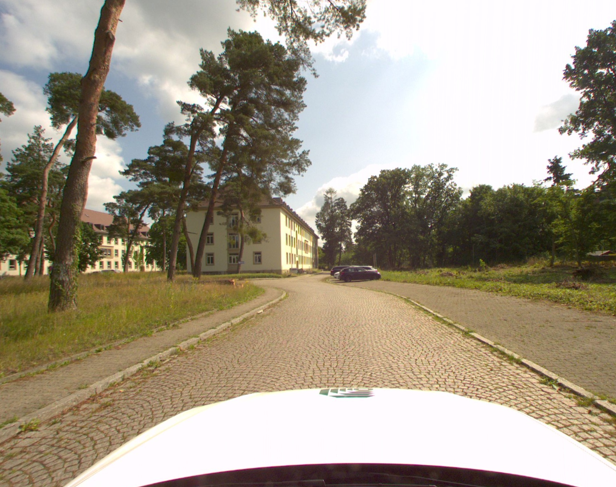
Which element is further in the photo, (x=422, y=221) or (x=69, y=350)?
(x=422, y=221)

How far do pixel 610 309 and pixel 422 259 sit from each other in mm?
70015

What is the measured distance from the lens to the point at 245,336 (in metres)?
7.48

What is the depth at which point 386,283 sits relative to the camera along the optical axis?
27275mm

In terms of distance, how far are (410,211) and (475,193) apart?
19956 mm

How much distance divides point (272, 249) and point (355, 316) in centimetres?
4914

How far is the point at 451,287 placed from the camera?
20.3 meters

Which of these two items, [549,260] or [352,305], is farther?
[549,260]

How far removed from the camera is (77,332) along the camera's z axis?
22.8ft

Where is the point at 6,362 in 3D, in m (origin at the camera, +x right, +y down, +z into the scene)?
(-4.34, 1.73, 5.18)

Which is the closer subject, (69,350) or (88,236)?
(69,350)

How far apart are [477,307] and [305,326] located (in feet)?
20.5

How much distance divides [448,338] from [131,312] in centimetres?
792

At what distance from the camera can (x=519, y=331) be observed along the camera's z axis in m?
6.76

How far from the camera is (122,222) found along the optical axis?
78198mm

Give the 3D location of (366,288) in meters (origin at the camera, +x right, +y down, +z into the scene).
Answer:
(4.37, 3.24, 23.76)

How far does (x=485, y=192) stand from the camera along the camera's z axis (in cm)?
7137

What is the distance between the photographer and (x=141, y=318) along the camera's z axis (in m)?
8.86

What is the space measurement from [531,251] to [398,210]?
30305mm

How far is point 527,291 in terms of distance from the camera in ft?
44.8

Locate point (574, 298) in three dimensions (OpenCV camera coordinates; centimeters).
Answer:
(917, 185, 1035)

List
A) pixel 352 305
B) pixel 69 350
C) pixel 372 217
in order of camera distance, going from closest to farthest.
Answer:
pixel 69 350, pixel 352 305, pixel 372 217

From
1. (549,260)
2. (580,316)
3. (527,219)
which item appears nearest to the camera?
(580,316)
